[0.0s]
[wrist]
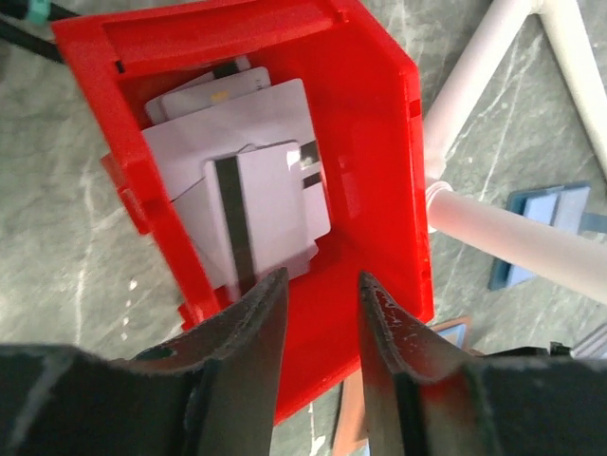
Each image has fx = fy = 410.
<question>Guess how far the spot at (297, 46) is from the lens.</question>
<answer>20.5 cm</answer>
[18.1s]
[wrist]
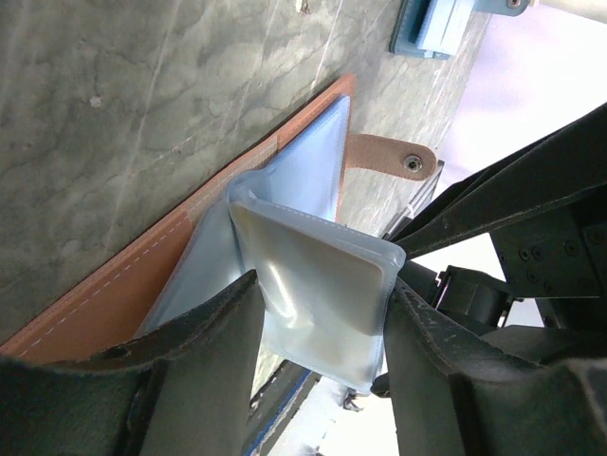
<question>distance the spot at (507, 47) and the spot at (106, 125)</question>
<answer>60.9 cm</answer>
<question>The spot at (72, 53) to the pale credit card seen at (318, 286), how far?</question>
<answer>9.5 cm</answer>
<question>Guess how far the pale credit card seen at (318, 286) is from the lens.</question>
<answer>14.2 cm</answer>
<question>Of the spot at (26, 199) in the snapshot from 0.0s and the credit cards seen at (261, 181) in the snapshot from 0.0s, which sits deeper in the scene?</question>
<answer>the credit cards seen at (261, 181) in the snapshot from 0.0s</answer>
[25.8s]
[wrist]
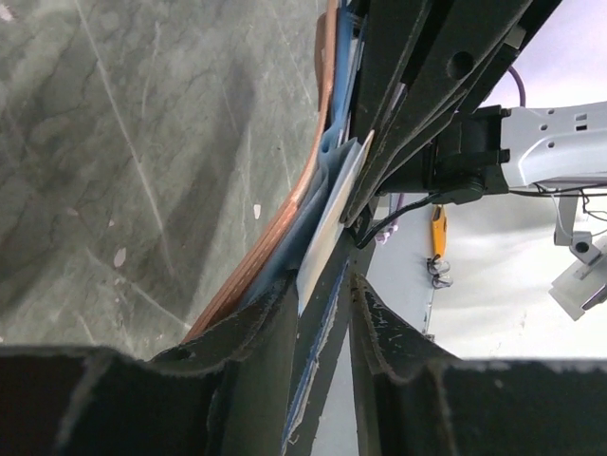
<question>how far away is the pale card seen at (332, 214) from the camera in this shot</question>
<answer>14.1 cm</answer>
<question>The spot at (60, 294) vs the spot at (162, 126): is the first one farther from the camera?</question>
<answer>no</answer>
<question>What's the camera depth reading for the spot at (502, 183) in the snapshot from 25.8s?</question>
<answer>38.1 cm</answer>
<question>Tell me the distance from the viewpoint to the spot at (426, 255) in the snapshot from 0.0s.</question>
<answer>20.8 cm</answer>
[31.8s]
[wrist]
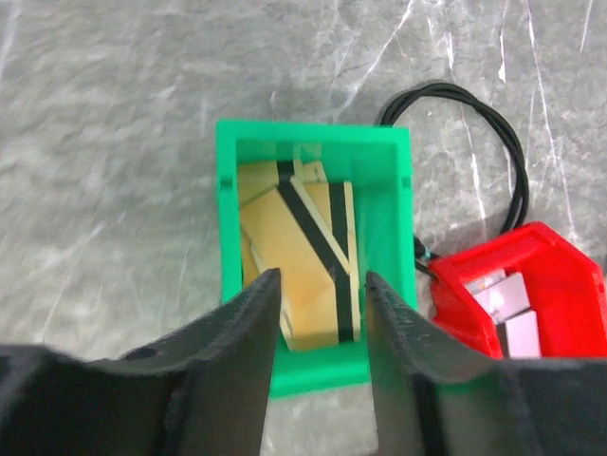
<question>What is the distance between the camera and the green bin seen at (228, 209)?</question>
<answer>22.9 cm</answer>
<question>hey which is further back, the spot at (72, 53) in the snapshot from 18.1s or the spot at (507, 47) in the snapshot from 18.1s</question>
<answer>the spot at (507, 47) in the snapshot from 18.1s</answer>
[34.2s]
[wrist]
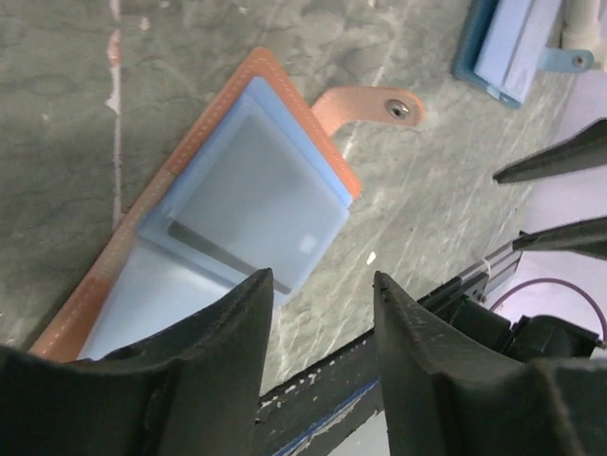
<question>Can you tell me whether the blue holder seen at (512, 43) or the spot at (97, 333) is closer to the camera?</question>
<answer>the spot at (97, 333)</answer>
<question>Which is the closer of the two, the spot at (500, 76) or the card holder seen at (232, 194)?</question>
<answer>the card holder seen at (232, 194)</answer>
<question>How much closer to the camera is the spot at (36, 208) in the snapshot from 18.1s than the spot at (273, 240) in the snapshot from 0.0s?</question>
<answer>16.0 cm</answer>
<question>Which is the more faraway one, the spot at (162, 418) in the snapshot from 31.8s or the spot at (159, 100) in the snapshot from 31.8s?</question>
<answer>the spot at (159, 100) in the snapshot from 31.8s</answer>
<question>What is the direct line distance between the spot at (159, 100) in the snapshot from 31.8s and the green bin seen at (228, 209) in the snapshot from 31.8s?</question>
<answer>11.8 cm</answer>
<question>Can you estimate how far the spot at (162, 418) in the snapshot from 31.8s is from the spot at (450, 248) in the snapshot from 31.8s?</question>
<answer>33.6 cm</answer>
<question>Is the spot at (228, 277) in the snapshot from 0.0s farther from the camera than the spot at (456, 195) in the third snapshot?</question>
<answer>no</answer>
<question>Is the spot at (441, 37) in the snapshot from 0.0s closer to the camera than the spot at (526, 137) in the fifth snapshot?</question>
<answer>yes</answer>
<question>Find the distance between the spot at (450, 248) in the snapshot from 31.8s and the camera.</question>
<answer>35.5 cm</answer>
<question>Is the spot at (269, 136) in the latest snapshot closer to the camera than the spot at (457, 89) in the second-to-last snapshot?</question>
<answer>yes</answer>
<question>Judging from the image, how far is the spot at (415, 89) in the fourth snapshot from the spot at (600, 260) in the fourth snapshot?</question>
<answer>27.2 cm</answer>
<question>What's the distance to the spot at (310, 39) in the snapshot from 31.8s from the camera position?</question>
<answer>32.3 cm</answer>
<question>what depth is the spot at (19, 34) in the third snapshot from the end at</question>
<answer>14.7 cm</answer>
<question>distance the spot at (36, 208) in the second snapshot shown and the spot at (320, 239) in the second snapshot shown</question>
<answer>7.1 cm</answer>
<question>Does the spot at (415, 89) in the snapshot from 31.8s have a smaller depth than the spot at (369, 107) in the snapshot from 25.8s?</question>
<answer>no</answer>
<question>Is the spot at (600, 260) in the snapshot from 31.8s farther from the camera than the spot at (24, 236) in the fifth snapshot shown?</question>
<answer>yes</answer>
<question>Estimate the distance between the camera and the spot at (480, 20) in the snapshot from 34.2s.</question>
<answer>25.9 cm</answer>
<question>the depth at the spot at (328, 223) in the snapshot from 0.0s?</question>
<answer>25.9 cm</answer>
